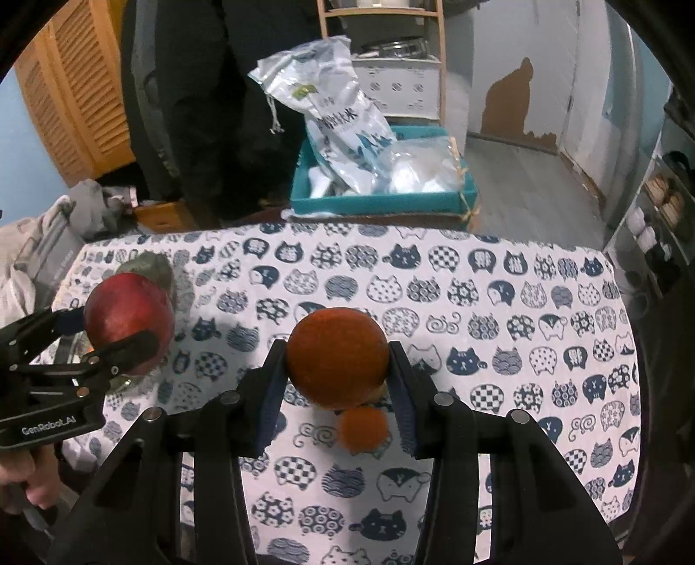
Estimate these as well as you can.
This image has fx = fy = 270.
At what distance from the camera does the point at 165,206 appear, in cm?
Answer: 79.9 cm
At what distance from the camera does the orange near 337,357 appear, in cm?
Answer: 9.7 cm
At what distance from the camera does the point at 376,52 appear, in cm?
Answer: 53.4 cm
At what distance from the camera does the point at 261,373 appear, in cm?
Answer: 8.8 cm
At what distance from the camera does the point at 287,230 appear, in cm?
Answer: 37.5 cm
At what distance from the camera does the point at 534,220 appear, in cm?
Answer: 86.1 cm
